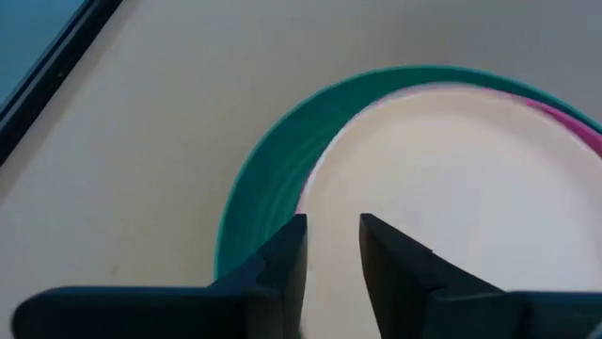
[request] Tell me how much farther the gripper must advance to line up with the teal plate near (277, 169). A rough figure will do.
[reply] 0.09 m
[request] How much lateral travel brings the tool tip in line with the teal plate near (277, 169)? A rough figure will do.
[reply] Left 0.03 m
